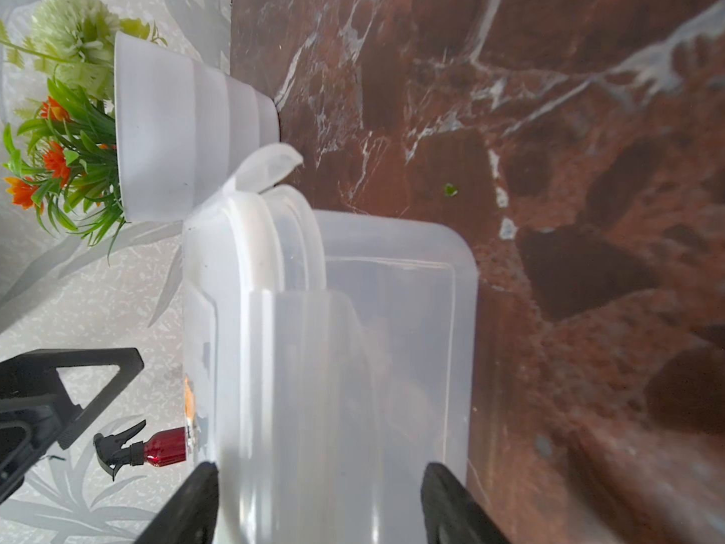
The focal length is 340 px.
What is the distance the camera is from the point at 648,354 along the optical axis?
8.3 cm

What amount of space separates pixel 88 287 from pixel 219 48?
39.1 centimetres

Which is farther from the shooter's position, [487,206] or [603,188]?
[487,206]

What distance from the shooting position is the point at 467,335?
12.1 cm

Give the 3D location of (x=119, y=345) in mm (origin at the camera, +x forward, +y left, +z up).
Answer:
(503, 401, -112)

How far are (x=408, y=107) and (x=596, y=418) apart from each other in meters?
0.119

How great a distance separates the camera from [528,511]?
10.5cm

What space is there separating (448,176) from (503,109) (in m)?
0.026

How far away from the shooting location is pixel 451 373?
0.122 meters

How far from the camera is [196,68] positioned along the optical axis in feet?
0.779

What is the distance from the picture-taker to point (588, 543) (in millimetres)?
92

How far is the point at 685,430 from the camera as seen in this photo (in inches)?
3.08

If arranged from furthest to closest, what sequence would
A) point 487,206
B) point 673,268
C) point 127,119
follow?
point 127,119, point 487,206, point 673,268

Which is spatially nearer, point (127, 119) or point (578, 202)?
point (578, 202)

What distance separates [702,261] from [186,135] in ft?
0.834

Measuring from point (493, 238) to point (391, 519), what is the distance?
0.320ft

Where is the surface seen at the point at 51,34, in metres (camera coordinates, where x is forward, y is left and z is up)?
(0.213, 0.218, 0.155)

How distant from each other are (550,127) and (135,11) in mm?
566

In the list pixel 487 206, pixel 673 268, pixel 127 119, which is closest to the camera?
pixel 673 268

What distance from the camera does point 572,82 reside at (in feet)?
0.316

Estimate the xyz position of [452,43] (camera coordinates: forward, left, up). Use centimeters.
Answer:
(12.8, -3.1, 7.5)

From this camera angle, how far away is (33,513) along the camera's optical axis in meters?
0.485
